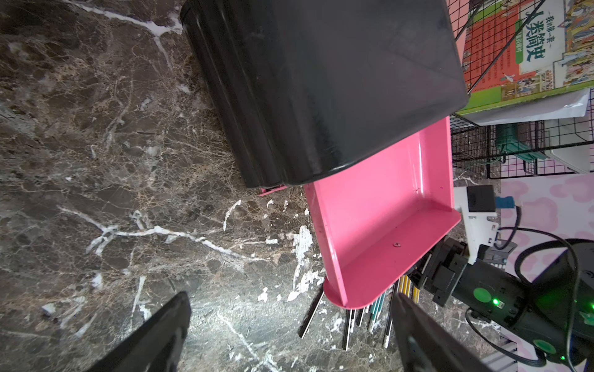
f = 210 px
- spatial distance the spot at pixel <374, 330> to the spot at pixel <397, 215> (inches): 9.9
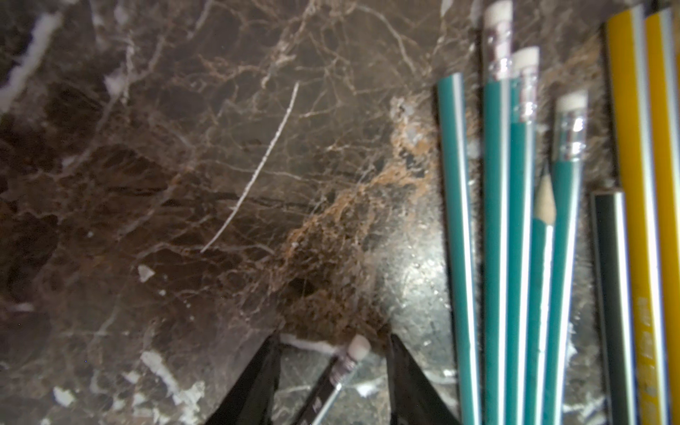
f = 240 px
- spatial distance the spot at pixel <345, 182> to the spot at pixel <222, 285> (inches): 2.4
